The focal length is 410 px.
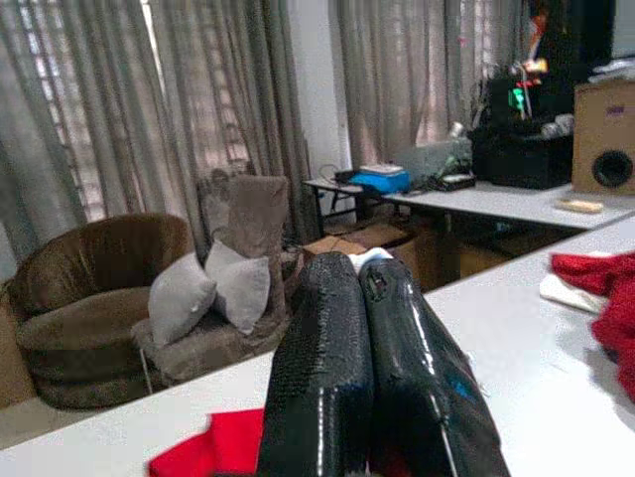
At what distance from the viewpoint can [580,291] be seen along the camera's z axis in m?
0.64

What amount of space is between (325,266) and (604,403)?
0.50 meters

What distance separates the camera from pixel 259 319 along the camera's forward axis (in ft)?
4.19

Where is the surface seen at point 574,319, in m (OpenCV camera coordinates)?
(0.378, 0.120, 0.599)

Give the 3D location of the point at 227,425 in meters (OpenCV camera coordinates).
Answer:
(-0.104, 0.209, 0.451)

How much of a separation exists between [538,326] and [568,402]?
0.561ft

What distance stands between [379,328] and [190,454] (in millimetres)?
450

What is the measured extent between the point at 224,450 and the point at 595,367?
446mm

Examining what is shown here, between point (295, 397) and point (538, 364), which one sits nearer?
point (295, 397)

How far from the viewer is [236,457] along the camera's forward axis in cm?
40.5

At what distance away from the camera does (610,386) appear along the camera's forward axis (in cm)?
46.1

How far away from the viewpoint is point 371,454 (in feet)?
0.21

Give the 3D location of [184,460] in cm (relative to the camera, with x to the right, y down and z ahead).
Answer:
(-14.5, 23.6, 42.8)

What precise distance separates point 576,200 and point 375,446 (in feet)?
4.33

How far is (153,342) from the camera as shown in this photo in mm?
1152

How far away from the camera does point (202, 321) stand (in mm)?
1248

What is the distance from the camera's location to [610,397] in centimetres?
44.5

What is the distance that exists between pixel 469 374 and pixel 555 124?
4.617 feet

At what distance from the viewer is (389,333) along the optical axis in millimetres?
67
